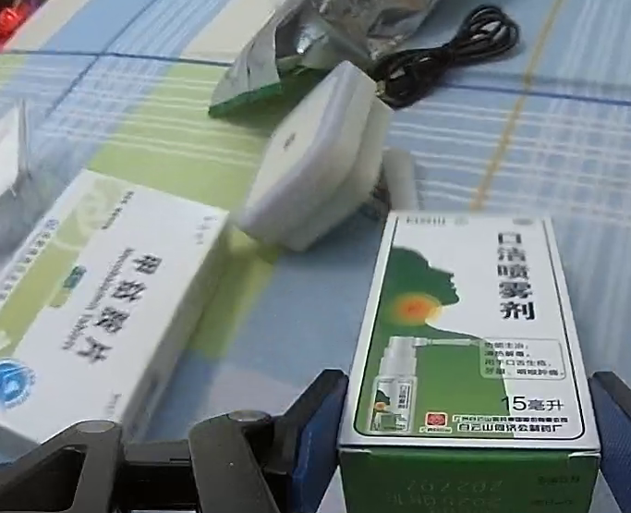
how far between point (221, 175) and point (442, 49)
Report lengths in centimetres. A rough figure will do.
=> 13 cm
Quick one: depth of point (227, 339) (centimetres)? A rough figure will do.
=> 27 cm
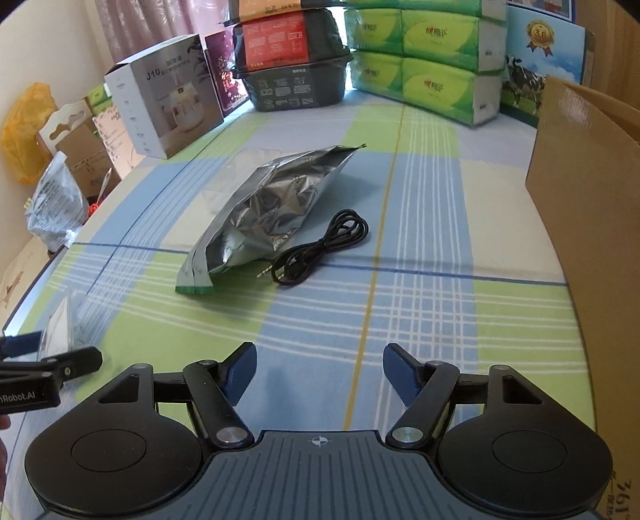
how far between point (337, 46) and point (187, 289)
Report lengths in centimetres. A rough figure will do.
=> 43 cm
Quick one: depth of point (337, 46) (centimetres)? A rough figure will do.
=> 37 cm
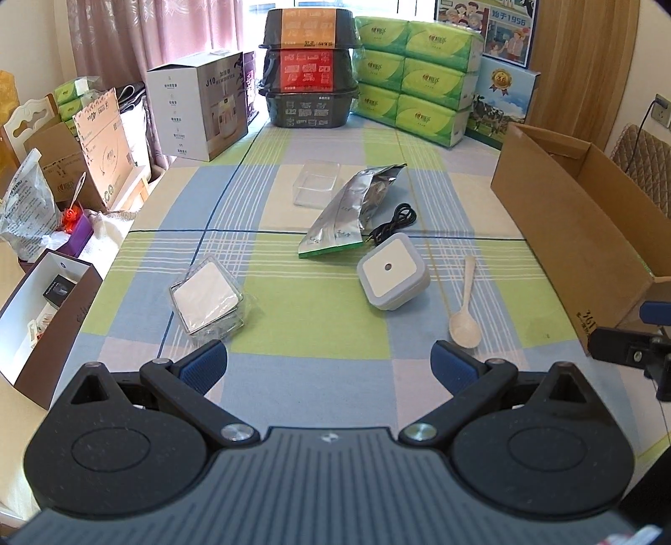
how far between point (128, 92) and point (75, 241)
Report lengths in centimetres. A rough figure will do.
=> 83 cm
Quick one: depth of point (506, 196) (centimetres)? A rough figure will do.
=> 44 cm
